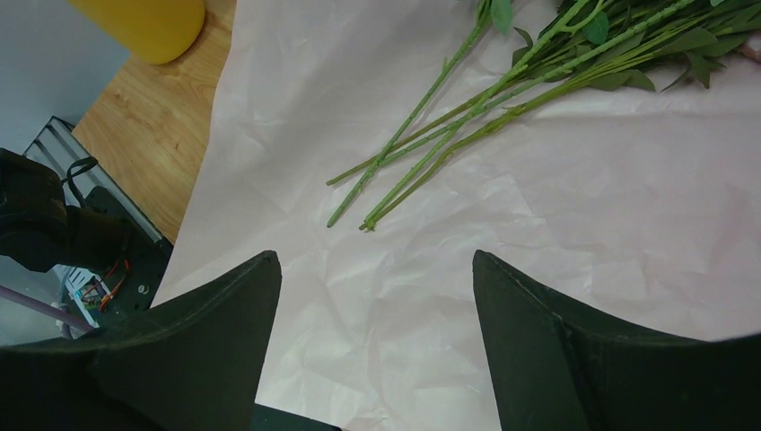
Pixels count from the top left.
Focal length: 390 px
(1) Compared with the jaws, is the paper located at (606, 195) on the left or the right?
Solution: right
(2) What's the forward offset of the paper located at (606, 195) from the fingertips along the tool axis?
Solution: 4.4 in
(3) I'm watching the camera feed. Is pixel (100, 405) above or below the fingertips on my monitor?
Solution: below
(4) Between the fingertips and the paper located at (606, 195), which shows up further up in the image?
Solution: the paper located at (606, 195)
